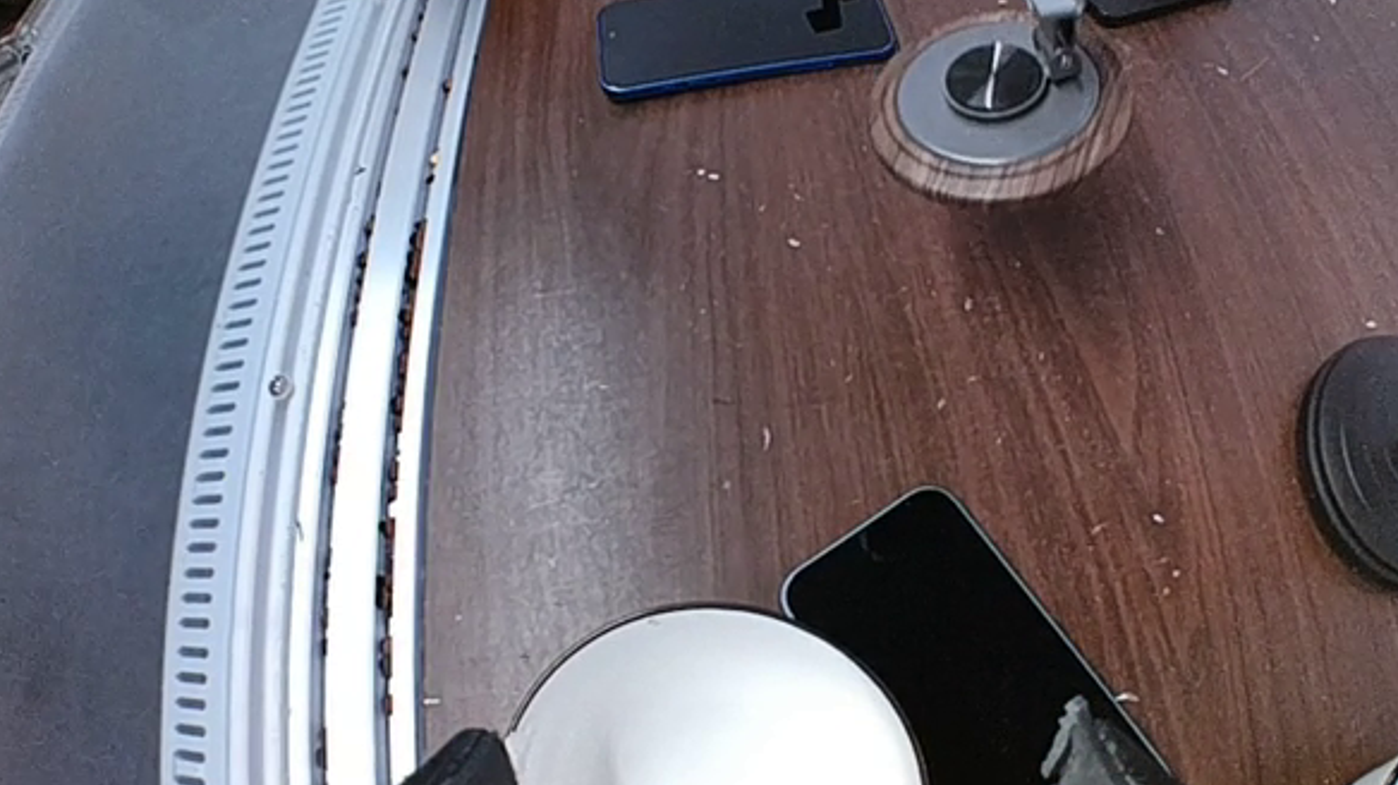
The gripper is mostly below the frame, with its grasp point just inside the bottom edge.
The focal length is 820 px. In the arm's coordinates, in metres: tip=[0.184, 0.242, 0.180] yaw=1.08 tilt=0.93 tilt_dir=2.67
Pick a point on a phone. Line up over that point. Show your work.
Phone: pixel (999, 683)
Where the gripper would land: (795, 768)
Gap right in the image ≈ 0.066 m
Gap up in the image ≈ 0.024 m
Image right, in the arm's axes = (cos(yaw), sin(yaw)) = (cos(1.08), sin(1.08)) = (0.471, 0.882)
Image up, in the arm's axes = (-sin(yaw), cos(yaw)) = (-0.882, 0.471)
Move = gap right × image right + gap up × image up = 0.066 × (0.471, 0.882) + 0.024 × (-0.882, 0.471) = (0.010, 0.070) m
Target = tip + move = (0.184, 0.242) + (0.010, 0.070) = (0.194, 0.312) m
Distance to move = √(0.010² + 0.070²) = 0.071 m
Lined up before moving (within 0.02 m)? 0.071 ≥ 0.02, so no
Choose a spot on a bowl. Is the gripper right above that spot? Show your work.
Bowl: pixel (714, 781)
Where the gripper would land: (795, 768)
Gap right in the image ≈ -0.020 m
Gap up in the image ≈ -0.004 m
Image right, in the arm's axes = (cos(yaw), sin(yaw)) = (cos(1.08), sin(1.08)) = (0.471, 0.882)
Image up, in the arm's axes = (-sin(yaw), cos(yaw)) = (-0.882, 0.471)
Move = gap right × image right + gap up × image up = -0.020 × (0.471, 0.882) + (-0.004) × (-0.882, 0.471) = (-0.006, -0.020) m
Target = tip + move = (0.184, 0.242) + (-0.006, -0.020) = (0.178, 0.222) m
Distance to move = √((-0.006)² + (-0.020)²) = 0.021 m
Lined up (within 0.02 m)? 0.021 ≥ 0.02, so no
